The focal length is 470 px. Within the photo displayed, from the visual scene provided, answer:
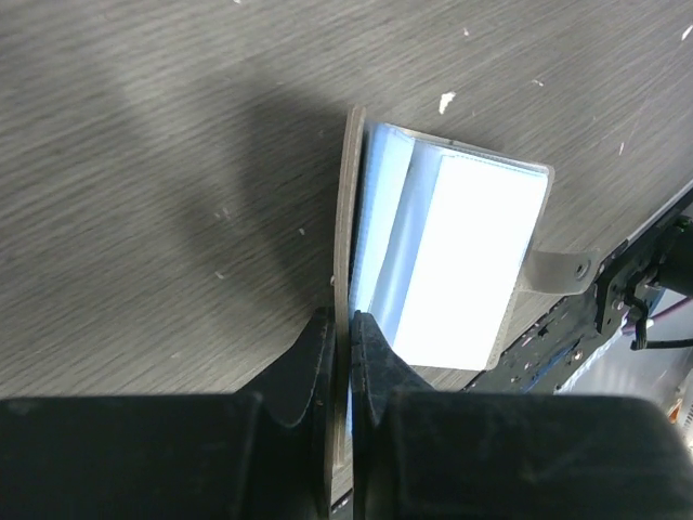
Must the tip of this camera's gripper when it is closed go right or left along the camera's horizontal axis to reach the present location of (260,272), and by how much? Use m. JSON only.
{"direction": "left", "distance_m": 0.029}

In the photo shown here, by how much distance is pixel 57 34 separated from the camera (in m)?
0.111

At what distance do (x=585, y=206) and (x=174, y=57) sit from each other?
0.280m

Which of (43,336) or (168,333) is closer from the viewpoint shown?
(43,336)

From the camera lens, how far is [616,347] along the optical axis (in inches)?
18.77

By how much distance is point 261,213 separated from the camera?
16.4 centimetres

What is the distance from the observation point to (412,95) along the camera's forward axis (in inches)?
7.25

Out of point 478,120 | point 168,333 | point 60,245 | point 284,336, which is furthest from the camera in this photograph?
point 478,120

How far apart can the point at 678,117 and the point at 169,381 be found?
0.397m

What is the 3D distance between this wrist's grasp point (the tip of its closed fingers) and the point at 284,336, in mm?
51

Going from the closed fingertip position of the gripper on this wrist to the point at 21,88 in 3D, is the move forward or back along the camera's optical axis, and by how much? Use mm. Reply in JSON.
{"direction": "back", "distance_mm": 39}

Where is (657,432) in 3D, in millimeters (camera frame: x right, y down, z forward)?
(22, 12, 32)

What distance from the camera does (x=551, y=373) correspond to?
1.273 ft

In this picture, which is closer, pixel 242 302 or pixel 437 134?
pixel 242 302

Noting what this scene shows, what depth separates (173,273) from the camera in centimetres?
15.3

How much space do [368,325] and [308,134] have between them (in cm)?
7.4

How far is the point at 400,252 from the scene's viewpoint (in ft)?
0.649

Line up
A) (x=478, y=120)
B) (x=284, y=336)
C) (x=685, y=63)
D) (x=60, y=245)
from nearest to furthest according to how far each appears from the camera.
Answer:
1. (x=60, y=245)
2. (x=284, y=336)
3. (x=478, y=120)
4. (x=685, y=63)

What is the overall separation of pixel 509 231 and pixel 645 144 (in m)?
0.205

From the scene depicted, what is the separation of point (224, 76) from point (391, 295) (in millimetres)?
111

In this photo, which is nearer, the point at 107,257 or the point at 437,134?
the point at 107,257

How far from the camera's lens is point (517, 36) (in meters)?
0.207

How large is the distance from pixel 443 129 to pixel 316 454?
0.512ft

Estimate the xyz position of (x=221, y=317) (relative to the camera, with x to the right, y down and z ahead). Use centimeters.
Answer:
(-4.6, 2.1, 17.1)

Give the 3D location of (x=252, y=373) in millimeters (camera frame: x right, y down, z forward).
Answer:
(-38, 46, 191)

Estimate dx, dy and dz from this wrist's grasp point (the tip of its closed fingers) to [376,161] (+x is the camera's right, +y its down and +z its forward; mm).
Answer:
(13, -52, 10)

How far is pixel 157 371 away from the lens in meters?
0.163
